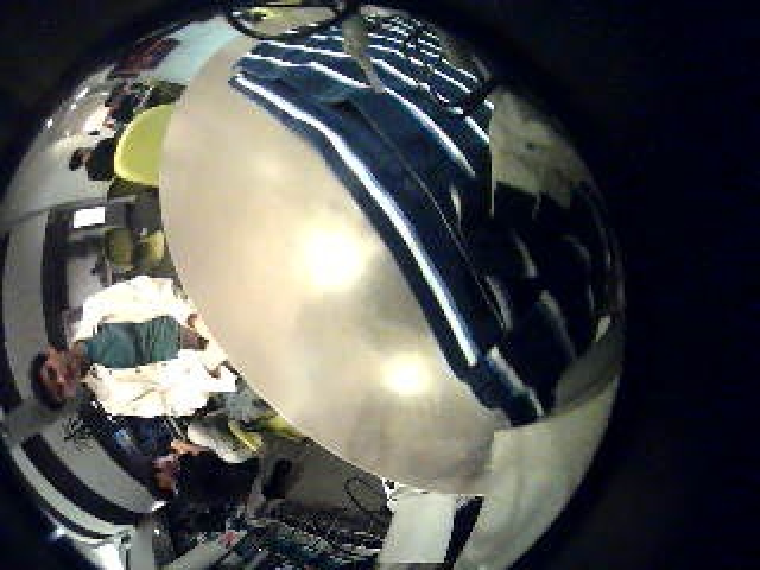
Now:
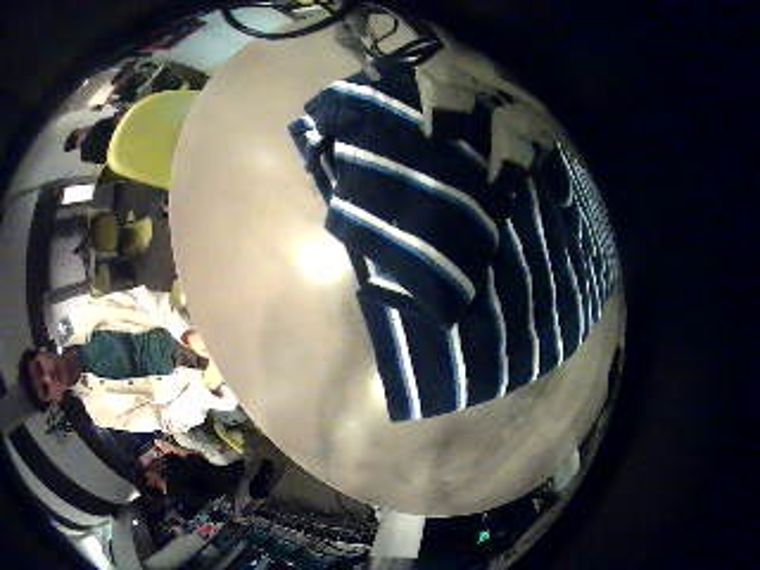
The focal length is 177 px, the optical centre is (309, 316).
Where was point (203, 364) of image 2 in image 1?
[203, 345]
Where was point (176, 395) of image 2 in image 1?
[180, 379]
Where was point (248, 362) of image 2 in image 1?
[199, 259]
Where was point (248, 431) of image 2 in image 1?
[263, 429]
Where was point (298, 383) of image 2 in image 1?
[232, 253]
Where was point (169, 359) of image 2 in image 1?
[174, 344]
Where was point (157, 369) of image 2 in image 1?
[162, 355]
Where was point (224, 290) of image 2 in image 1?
[185, 202]
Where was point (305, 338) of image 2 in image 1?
[232, 197]
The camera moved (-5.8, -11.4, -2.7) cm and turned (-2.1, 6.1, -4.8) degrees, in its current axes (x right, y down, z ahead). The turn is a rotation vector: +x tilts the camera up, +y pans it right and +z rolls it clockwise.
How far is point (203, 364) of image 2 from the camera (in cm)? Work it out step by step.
Same point in image 1: (203, 345)
Lens distortion: too large to triangulate
Depth ≈ 49.6 cm
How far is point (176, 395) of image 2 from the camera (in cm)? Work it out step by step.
Same point in image 1: (180, 379)
Lens distortion: too large to triangulate
Depth ≈ 46.1 cm
